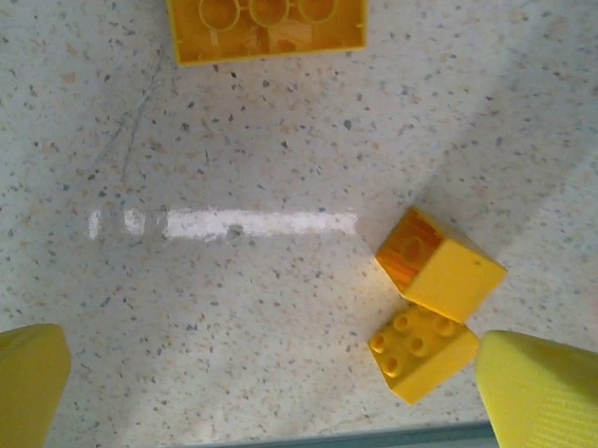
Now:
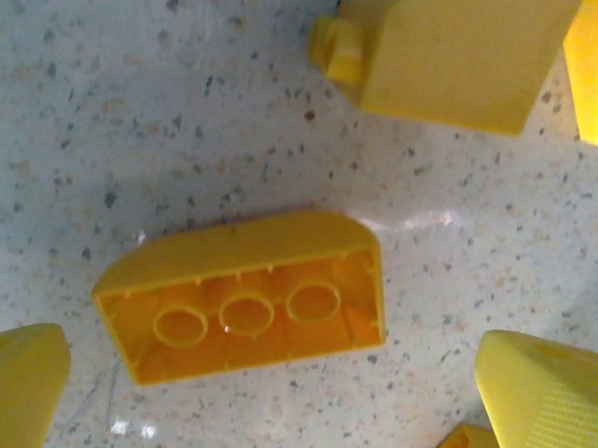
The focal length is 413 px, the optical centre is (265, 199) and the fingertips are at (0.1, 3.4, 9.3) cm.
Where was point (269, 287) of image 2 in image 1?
out of view
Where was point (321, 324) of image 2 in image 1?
[321, 26]
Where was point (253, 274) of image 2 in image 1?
out of view
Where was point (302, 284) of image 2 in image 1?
out of view
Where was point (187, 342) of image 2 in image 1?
[221, 28]
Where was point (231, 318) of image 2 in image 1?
[257, 9]
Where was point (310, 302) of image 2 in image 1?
[314, 5]
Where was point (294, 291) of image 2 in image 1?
out of view
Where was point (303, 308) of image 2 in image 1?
[309, 9]
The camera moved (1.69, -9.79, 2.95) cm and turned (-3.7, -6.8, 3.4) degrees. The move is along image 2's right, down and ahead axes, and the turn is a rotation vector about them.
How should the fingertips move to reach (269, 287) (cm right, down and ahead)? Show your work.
In image 1: out of view, so can't triangulate
Estimated depth: about 9.6 cm
Right of the camera = (x - centre x) * depth / focal length = (269 - 265) * 9.6 / 413 = 0.1 cm
Down from the camera = (y - centre y) * depth / focal length = (287 - 199) * 9.6 / 413 = 2.0 cm
From the fingertips = (right, down, depth) - fingertips = (0.1, 2.0, 9.6) - (0.1, 3.4, 9.3) = (0.0, -1.4, 0.3) cm
Between the fingers? maybe
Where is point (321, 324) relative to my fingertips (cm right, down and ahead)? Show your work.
In image 1: (321, 26)
Lens distortion: small
Corrected for the turn = (321, 26) rotated by (3.7, 6.8, -3.4) degrees = (363, -15)
Parallax in y = -15 - 324 = -339 px
Pixels from centre = -15 - 199 = -214 px
Depth = (focal length * move down - pixels from centre * move ahead) / parallax = (413 * (-9.79) - (-214) * 2.95) / (-339) = (-4043.27 - (-631.3)) / (-339) = -3411.97 / (-339) = 10.1 cm
Right of the camera = (x - centre x) * depth / focal length = (321 - 265) * 10.1 / 413 = 1.4 cm
Down from the camera = (y - centre y) * depth / focal length = (324 - 199) * 10.1 / 413 = 3.1 cm
From the fingertips = (right, down, depth) - fingertips = (1.4, 3.1, 10.1) - (0.1, 3.4, 9.3) = (1.3, -0.3, 0.8) cm
Between the fingers? maybe
